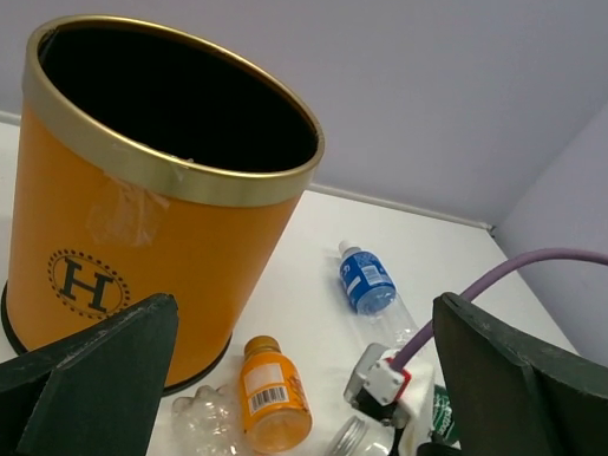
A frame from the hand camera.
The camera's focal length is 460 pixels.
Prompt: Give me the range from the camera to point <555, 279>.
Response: It's roughly 96 centimetres from the lens.

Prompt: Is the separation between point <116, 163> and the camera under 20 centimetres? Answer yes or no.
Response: No

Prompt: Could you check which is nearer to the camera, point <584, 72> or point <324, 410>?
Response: Point <324, 410>, by the look of it.

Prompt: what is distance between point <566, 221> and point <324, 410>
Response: About 74 centimetres apart.

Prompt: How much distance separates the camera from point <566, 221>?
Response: 96 centimetres from the camera.

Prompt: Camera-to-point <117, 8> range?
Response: Point <117, 8> sits about 62 centimetres away.

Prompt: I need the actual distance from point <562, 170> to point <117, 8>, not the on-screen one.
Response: The distance is about 90 centimetres.

